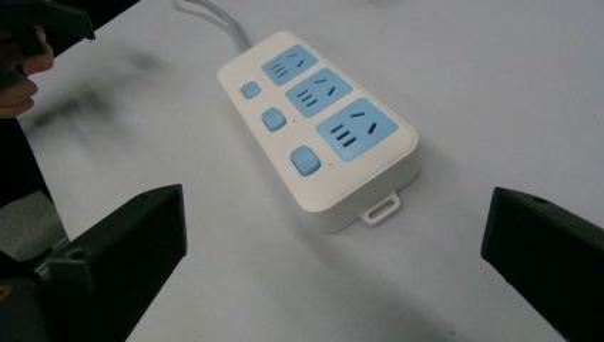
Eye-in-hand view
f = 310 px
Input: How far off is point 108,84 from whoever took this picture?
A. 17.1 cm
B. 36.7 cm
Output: B.
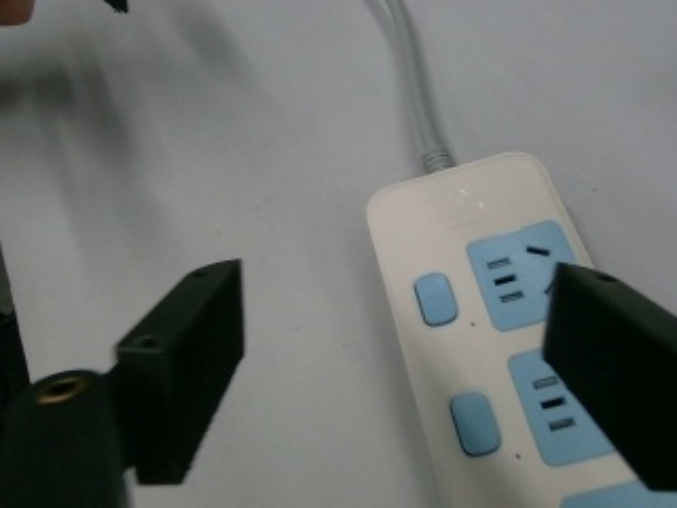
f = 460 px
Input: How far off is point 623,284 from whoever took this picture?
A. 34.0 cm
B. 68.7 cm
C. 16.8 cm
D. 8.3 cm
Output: D.
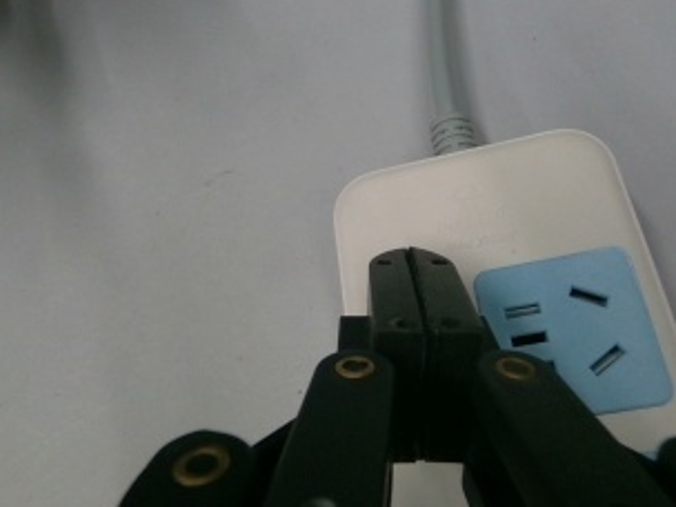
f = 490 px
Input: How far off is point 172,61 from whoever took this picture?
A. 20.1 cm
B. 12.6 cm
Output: A.
